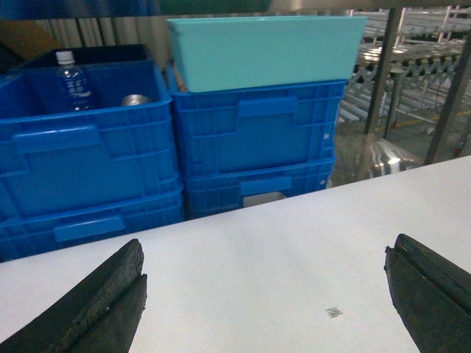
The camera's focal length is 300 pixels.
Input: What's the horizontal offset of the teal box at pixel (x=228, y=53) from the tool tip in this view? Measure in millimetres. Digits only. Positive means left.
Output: +26
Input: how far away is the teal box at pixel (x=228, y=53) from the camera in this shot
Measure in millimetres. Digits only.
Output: 453
